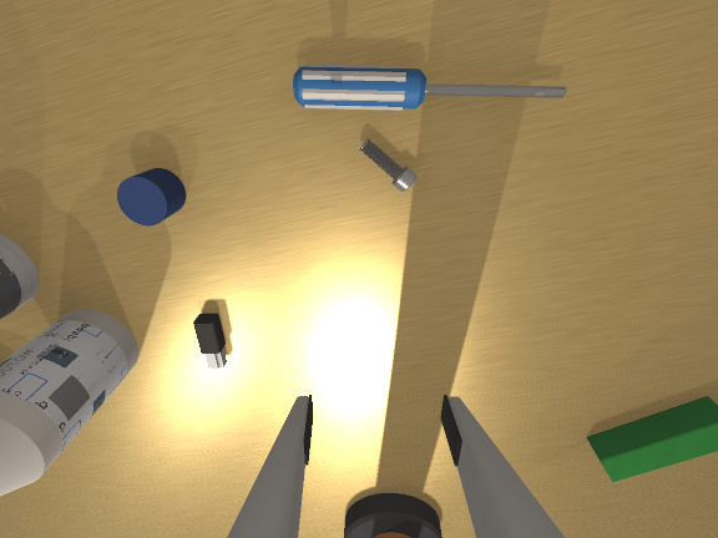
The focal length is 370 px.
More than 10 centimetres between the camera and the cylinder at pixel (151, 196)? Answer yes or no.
Yes
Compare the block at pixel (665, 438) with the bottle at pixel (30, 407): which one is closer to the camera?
The bottle
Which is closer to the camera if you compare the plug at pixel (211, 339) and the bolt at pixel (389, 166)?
The bolt
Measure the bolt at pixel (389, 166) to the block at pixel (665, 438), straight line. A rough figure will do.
27 centimetres
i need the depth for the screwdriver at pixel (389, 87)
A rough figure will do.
18 centimetres
